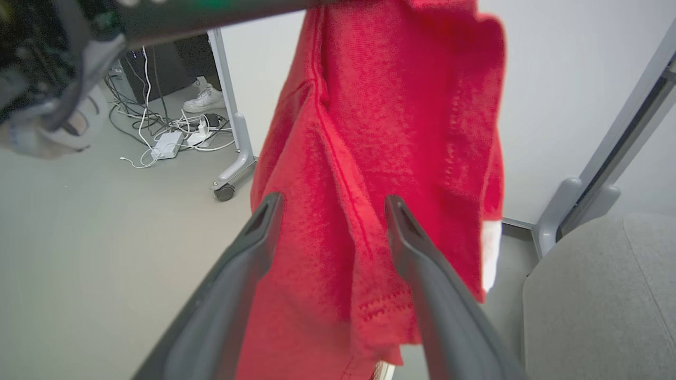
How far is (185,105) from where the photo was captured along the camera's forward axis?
4.968 ft

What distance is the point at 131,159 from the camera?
1.087m

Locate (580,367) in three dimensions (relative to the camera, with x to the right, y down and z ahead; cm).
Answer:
(27.8, 20.5, 27.1)

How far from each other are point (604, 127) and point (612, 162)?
0.092m

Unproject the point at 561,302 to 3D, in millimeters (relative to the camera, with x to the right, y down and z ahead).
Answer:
(323, 166, 354)

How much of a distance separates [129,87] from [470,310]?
1961 millimetres

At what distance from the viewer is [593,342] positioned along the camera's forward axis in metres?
0.269

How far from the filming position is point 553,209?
24.93 inches

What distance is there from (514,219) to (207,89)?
1649mm

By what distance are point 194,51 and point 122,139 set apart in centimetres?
61.4

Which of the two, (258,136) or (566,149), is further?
(258,136)

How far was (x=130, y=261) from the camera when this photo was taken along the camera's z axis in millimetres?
681

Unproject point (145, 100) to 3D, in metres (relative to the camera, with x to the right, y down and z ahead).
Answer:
(-1.125, -0.517, 1.488)

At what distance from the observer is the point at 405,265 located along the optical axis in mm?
83

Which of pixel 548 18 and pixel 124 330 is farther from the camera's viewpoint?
pixel 124 330

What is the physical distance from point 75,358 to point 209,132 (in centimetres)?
97.2

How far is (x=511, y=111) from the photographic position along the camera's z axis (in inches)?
21.70

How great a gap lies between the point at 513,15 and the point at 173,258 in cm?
95.3

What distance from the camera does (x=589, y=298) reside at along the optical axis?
0.306 m

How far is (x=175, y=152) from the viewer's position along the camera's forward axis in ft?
3.654

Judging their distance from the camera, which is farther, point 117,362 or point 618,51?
point 117,362

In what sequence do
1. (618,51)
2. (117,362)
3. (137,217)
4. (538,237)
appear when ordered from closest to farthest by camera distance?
(618,51), (117,362), (538,237), (137,217)

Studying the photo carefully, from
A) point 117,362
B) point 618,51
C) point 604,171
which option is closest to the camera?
point 618,51
